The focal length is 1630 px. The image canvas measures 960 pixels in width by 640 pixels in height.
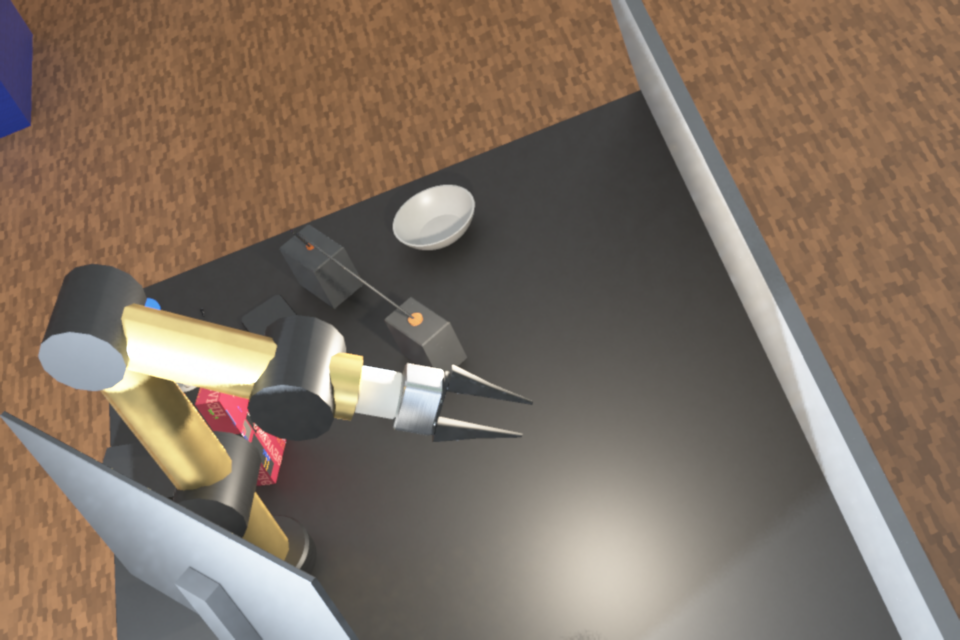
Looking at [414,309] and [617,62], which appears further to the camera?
[617,62]

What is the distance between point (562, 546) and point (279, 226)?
2296 millimetres

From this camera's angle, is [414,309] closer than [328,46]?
Yes

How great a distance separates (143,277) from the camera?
4.276 m

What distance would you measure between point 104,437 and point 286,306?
1.478 meters

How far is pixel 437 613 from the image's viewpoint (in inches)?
82.00

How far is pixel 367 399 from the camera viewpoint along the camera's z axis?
6.236ft

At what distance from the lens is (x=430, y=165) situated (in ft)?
13.784

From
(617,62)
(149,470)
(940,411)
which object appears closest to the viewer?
(149,470)

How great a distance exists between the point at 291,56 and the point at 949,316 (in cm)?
222.5

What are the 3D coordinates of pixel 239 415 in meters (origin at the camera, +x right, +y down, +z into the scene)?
(-0.332, 0.132, 2.255)

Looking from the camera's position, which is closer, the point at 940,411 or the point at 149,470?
the point at 149,470

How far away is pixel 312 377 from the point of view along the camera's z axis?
186.0 centimetres

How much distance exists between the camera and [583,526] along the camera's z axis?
2101 mm

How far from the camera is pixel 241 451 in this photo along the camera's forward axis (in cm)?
209.6

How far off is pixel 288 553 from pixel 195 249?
2.211 metres

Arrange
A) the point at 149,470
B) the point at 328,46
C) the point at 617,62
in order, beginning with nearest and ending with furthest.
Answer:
the point at 149,470, the point at 617,62, the point at 328,46

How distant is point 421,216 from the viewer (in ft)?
8.573

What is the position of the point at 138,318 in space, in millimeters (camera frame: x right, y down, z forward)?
(-390, -2, 1867)

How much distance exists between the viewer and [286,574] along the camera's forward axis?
1.631 m

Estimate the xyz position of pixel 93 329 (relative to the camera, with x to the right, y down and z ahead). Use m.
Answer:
(-0.432, 0.011, 1.827)

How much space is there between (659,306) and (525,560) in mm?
445

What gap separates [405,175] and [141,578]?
220.5 cm
